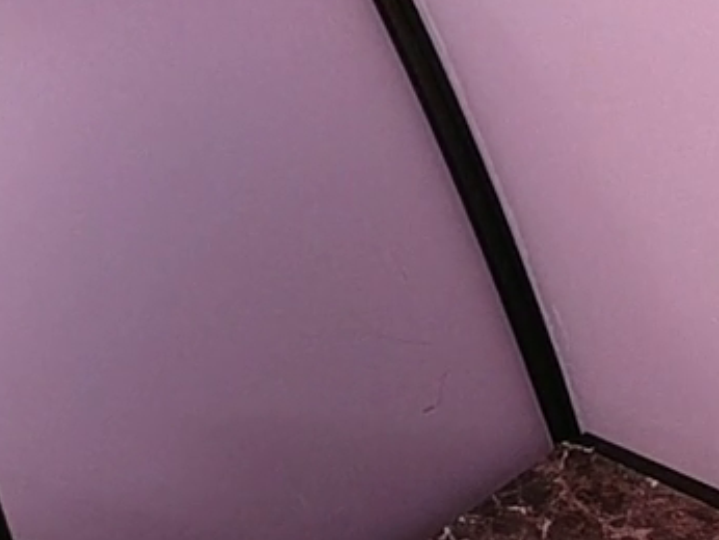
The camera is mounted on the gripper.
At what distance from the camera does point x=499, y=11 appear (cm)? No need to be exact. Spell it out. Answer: Sixty-two centimetres.
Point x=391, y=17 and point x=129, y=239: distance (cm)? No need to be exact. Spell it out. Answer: Thirty-six centimetres.
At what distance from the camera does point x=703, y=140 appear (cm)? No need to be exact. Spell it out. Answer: Forty-nine centimetres.
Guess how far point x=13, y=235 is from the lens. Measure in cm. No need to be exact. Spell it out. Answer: Sixty-one centimetres.
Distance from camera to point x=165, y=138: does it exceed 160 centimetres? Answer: No.
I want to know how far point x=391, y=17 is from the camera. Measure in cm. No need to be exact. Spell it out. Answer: Seventy-three centimetres.
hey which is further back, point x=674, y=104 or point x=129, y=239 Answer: Point x=129, y=239.
